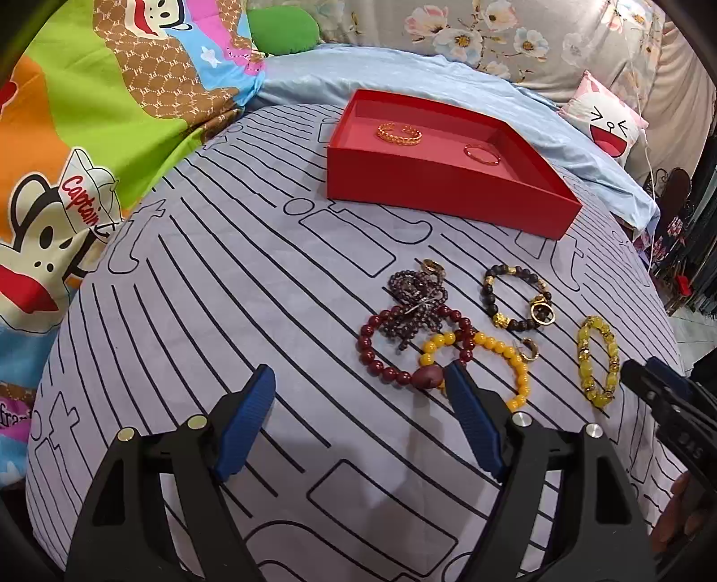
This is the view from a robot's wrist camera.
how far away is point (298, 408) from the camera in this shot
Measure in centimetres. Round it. 13 centimetres
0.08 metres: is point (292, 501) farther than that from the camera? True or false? true
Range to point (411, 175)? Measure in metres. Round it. 0.20 metres
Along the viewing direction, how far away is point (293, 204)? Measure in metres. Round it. 0.22 metres
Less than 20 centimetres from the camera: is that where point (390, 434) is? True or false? true
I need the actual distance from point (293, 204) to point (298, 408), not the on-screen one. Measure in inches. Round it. 6 inches
